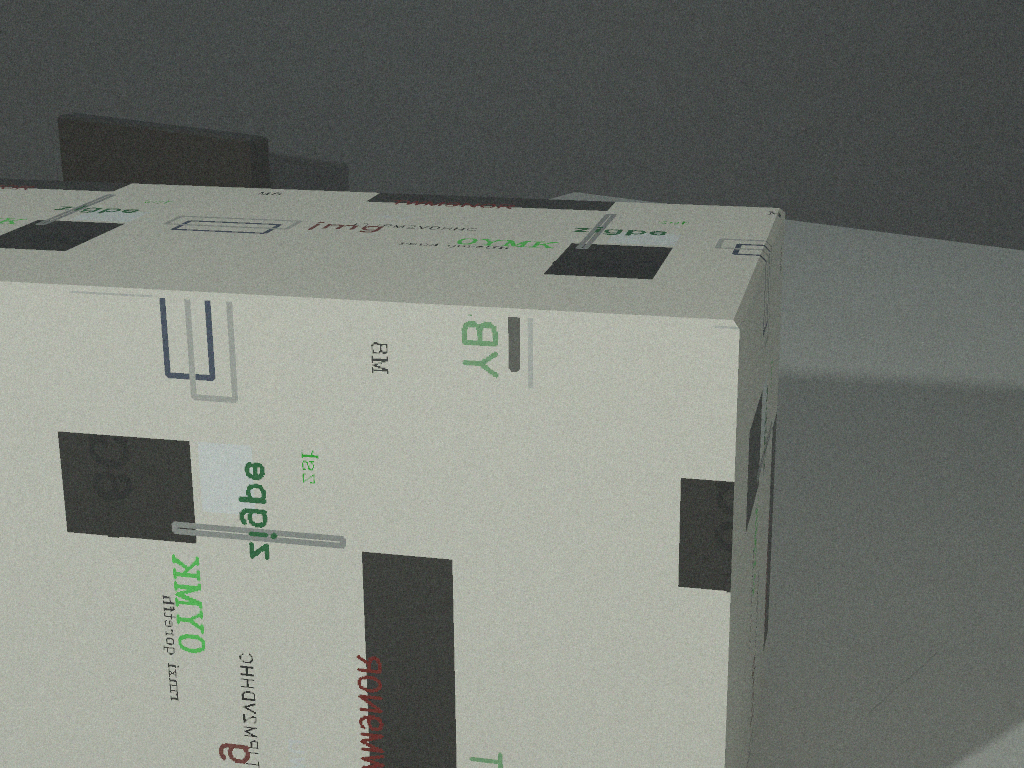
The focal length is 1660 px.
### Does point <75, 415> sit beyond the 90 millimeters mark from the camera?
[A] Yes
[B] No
A

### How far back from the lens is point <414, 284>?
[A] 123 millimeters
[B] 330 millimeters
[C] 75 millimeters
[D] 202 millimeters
D

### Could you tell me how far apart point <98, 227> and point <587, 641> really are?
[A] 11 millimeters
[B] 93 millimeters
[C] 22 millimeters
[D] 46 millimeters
B

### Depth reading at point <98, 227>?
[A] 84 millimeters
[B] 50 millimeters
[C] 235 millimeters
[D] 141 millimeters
C

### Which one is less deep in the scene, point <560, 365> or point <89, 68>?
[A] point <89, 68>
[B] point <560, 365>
B

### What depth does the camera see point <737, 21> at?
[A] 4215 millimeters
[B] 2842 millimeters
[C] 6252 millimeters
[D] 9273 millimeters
B

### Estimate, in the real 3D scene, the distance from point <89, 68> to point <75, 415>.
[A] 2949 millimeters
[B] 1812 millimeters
A

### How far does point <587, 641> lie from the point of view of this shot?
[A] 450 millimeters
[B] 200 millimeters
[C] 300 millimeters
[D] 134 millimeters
B

